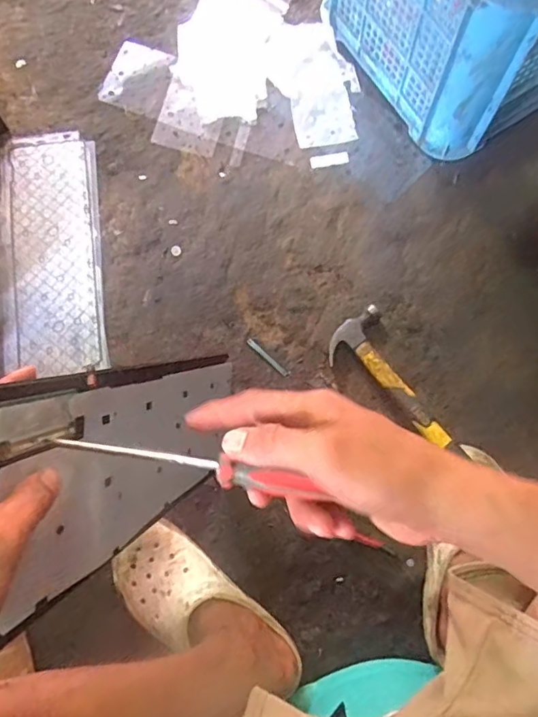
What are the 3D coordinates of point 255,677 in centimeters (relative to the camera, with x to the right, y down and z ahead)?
(-1.3, 31.6, 54.0)

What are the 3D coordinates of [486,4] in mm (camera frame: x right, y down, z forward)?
(214, -348, 536)

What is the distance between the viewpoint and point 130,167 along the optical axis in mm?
798

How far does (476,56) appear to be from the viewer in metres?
0.607

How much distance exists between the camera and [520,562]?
0.268 metres

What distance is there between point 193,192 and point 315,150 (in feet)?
0.629

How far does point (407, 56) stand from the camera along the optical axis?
2.319 ft

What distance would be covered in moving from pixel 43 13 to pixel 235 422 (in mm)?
821

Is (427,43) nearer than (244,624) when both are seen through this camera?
No

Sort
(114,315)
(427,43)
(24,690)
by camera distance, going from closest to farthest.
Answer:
(24,690) < (427,43) < (114,315)

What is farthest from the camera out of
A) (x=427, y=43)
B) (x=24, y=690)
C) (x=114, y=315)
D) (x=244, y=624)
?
(x=114, y=315)

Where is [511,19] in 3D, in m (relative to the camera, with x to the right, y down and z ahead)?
(0.242, -0.340, 0.547)

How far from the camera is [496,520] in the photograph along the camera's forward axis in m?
0.262

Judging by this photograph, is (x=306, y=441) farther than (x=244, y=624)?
No

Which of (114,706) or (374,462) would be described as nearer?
(374,462)

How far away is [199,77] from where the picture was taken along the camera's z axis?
81.6 centimetres

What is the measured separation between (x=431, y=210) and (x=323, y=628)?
58.3 centimetres

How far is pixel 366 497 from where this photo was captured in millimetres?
266

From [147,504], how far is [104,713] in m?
0.161

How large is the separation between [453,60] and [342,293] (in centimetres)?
30.9

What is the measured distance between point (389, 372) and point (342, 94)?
16.87 inches

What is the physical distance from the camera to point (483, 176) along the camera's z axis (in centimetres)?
78.1

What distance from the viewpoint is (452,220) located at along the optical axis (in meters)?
0.786
